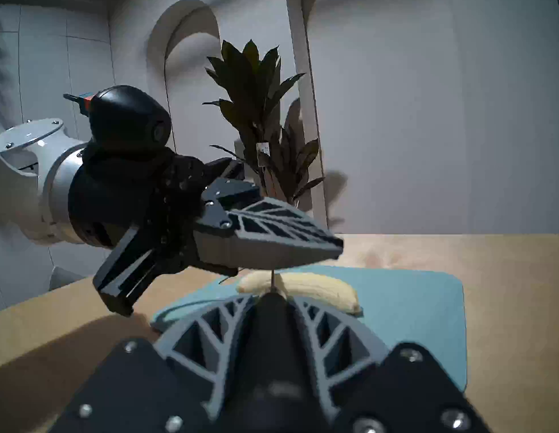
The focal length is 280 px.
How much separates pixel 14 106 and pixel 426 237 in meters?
2.550

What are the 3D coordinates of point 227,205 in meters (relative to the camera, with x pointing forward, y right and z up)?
(0.172, -0.032, 0.007)

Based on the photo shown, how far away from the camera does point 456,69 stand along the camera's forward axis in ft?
4.038

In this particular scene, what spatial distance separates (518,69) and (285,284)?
1374 millimetres

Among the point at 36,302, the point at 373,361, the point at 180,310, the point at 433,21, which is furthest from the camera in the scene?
the point at 433,21

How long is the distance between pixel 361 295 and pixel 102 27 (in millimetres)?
3025

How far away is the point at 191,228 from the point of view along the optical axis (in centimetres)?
15.3

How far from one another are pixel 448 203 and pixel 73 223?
158.8 centimetres

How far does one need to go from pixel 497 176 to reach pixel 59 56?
9.769 feet

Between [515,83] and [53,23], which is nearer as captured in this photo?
[515,83]

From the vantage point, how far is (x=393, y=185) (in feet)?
4.977

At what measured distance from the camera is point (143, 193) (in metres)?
0.154

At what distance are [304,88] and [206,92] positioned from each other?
881 millimetres

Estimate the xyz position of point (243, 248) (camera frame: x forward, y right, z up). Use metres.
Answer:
(0.153, -0.020, -0.018)

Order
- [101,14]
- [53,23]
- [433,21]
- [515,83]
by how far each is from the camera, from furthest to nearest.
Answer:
1. [101,14]
2. [53,23]
3. [433,21]
4. [515,83]

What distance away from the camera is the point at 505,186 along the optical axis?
1.081m

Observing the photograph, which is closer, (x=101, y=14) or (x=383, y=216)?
(x=383, y=216)

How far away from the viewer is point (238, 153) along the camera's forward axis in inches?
68.96

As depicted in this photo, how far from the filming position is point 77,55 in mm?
1955

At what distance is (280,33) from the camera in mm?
1448

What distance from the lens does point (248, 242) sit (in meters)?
0.151

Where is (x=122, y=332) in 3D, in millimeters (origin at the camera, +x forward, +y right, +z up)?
(258, -157, -117)

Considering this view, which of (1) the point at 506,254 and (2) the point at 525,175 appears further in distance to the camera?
(2) the point at 525,175
